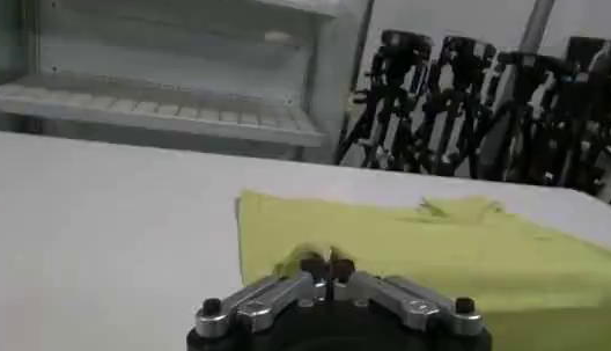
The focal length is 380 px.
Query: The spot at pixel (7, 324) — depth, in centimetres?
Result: 25.3
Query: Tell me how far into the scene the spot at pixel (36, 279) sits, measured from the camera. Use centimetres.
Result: 29.6
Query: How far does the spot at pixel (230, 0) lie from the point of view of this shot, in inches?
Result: 50.9
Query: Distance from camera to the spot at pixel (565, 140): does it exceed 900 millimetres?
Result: Yes
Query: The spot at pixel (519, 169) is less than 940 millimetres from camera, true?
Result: No
